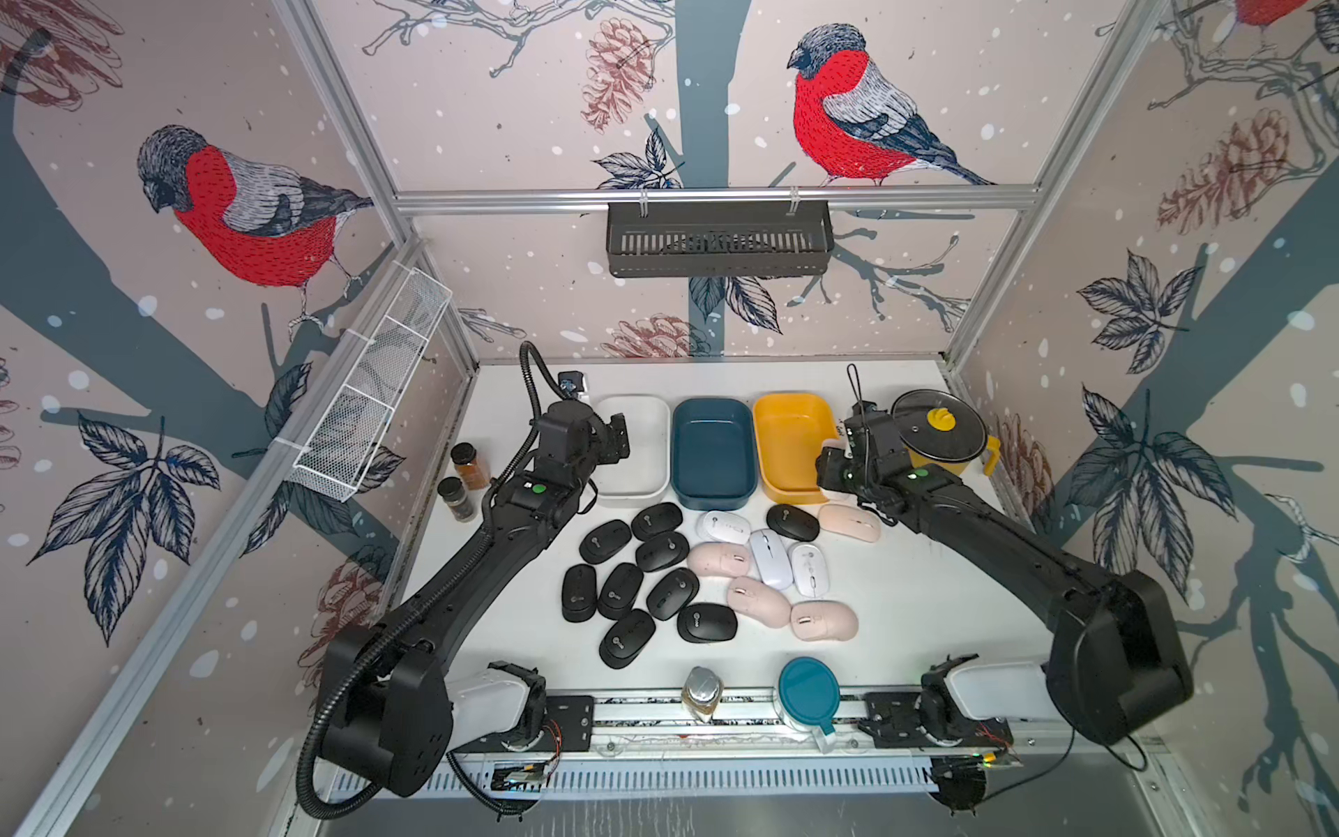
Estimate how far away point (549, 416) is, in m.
0.619
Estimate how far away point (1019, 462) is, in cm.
102.7
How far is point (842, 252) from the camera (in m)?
1.067
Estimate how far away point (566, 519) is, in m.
0.608
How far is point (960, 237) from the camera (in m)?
1.030
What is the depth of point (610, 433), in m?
0.741
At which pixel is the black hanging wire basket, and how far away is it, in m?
(697, 239), 1.065 m
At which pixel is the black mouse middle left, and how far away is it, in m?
(622, 582), 0.870 m
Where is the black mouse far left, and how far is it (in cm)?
(579, 582), 86.4 cm
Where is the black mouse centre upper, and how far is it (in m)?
(664, 550), 0.896 m
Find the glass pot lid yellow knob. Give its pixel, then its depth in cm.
(941, 425), 92.5 cm
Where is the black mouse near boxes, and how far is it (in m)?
(784, 519), 0.928 m
